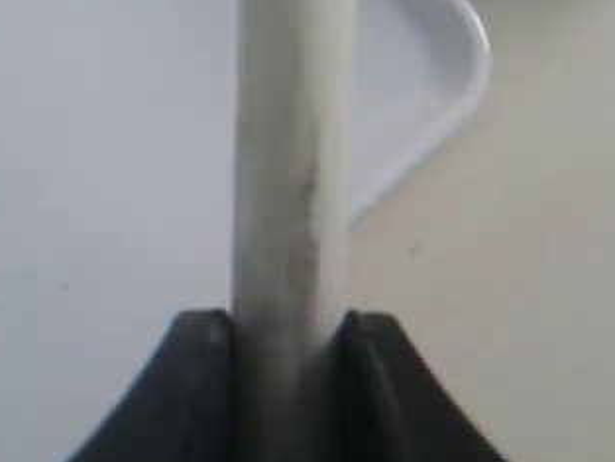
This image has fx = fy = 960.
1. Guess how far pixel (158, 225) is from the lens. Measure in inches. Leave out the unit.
12.3
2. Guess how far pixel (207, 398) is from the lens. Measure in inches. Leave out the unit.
3.8
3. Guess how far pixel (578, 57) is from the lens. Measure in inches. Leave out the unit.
13.9
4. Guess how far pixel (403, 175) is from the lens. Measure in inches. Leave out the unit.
13.0
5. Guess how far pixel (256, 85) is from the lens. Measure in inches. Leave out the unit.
4.2
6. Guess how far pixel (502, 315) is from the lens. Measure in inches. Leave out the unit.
13.3
